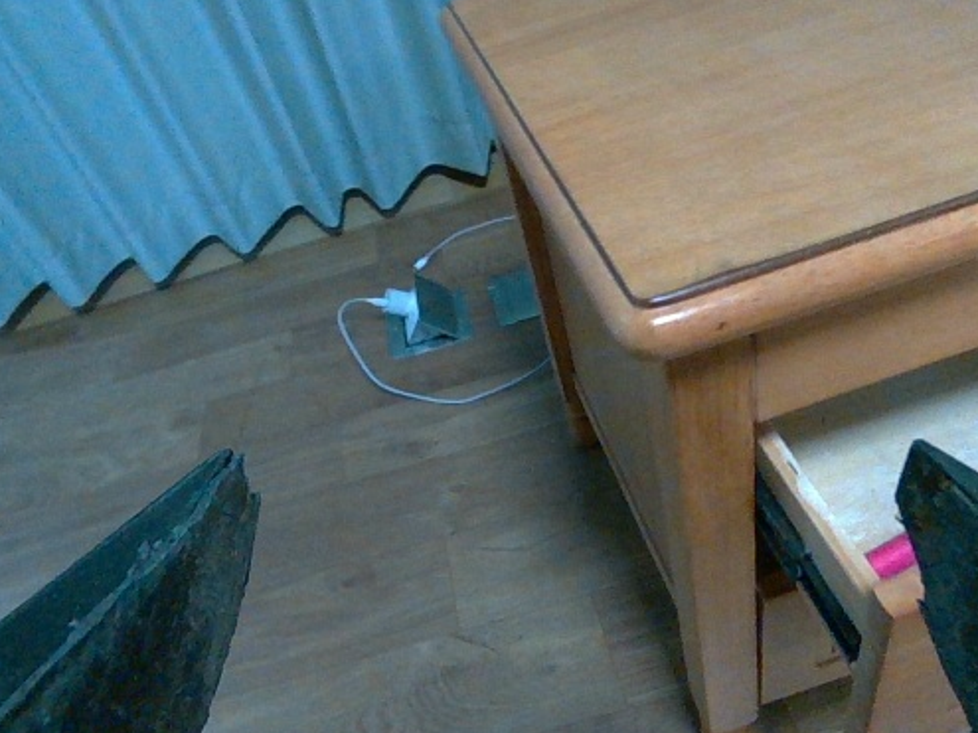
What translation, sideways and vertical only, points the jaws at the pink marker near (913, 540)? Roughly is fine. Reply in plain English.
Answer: The in-plane displacement between the gripper axis and the pink marker near (913, 540) amounts to 4 centimetres right and 0 centimetres down.
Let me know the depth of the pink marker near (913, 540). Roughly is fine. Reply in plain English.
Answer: The depth of the pink marker near (913, 540) is 10 centimetres.
